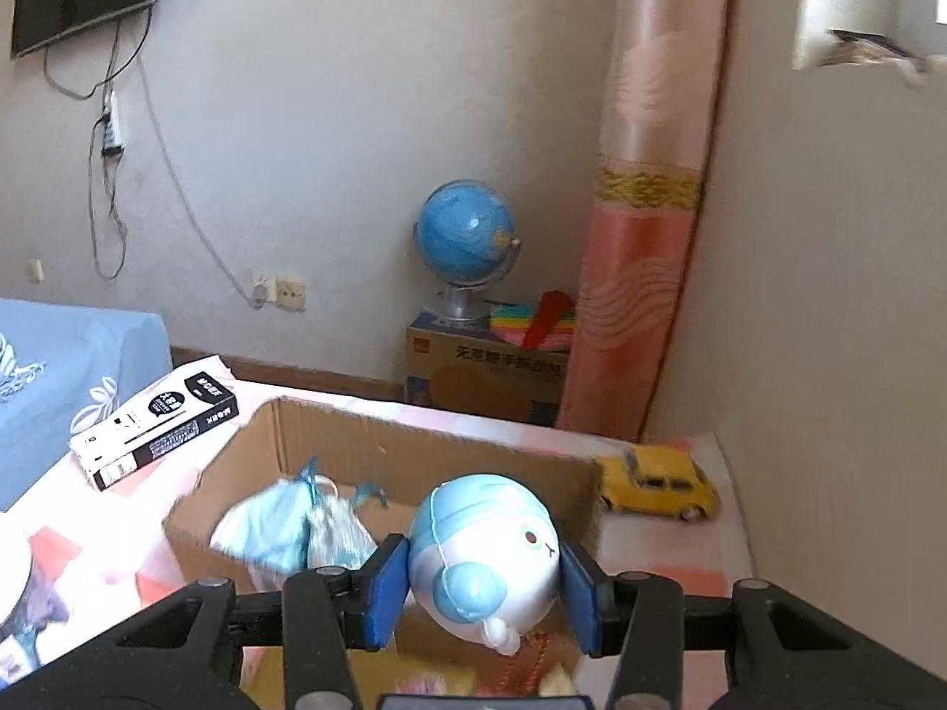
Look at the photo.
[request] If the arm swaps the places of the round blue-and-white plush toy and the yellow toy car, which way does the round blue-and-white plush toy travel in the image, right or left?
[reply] right
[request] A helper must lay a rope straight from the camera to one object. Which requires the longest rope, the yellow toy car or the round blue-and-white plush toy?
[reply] the yellow toy car
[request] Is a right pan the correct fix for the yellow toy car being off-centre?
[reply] yes
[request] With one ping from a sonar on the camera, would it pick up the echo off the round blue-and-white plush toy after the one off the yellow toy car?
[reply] no
